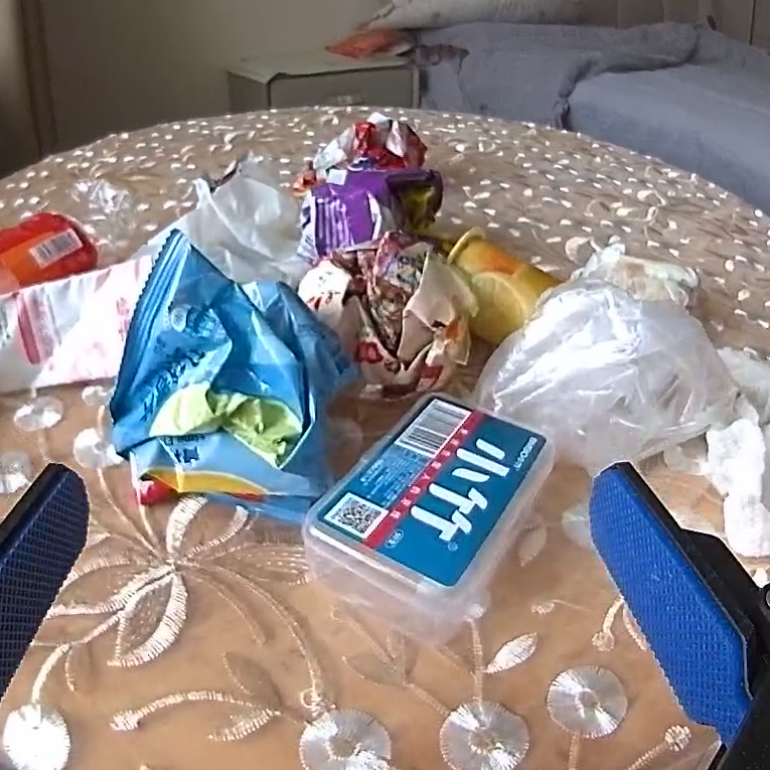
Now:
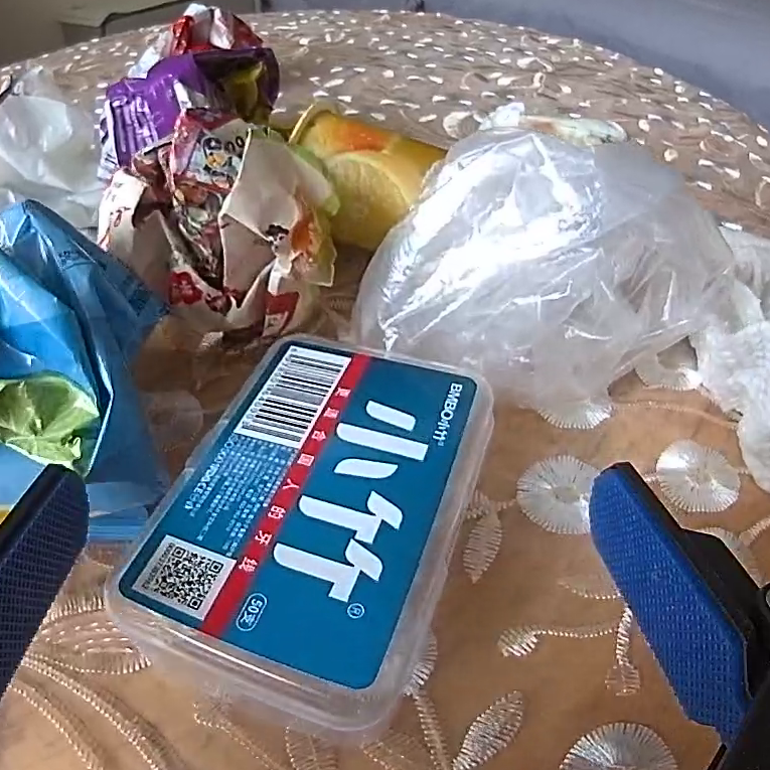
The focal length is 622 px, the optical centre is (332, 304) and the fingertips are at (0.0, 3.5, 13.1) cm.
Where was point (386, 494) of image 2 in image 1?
[480, 490]
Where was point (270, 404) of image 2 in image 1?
[418, 430]
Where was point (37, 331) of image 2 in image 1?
[275, 370]
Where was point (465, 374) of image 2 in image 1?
[540, 434]
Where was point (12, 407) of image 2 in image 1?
[246, 413]
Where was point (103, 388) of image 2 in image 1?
[308, 415]
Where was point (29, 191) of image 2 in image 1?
[241, 253]
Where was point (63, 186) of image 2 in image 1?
[268, 254]
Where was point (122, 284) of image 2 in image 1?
[333, 351]
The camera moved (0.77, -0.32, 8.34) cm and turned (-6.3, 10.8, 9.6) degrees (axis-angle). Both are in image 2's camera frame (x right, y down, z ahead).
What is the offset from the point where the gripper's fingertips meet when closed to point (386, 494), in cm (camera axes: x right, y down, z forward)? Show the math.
Same point in image 1: (480, 490)
Lens distortion: small
Corrected for the turn = (480, 490) rotated by (6.3, -10.8, -9.6) degrees = (380, 397)
Shift in y = 397 - 494 = -97 px
Pixels from centre = 397 - 304 = 93 px
Depth = (focal length * move down - pixels from centre * move ahead) / shift = (622 * (-0.32) - 93 * 8.34) / (-97) = (-199.04 - 775.62) / (-97) = -974.66 / (-97) = 10.0 cm
Right of the camera = (x - centre x) * depth / focal length = (386 - 332) * 10.0 / 622 = 0.9 cm
Down from the camera = (y - centre y) * depth / focal length = (494 - 304) * 10.0 / 622 = 3.1 cm
Offset = (right, down, depth) - fingertips = (0.9, 3.1, 10.0) - (0.0, 3.5, 13.1) = (0.9, -0.4, -3.1) cm
Would closing now pinch that exact spot? maybe
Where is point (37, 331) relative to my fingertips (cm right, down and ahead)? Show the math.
Same point in image 1: (275, 370)
Lens distortion: too large to triangulate
Depth by eye: about 11.5 cm
Right of the camera: about -5.9 cm
Down from the camera: about 0.5 cm
Offset = (right, down, depth) - fingertips = (-5.9, 0.5, 11.5) - (0.0, 3.5, 13.1) = (-5.9, -3.0, -1.6) cm
Would closing now pinch that exact spot? no
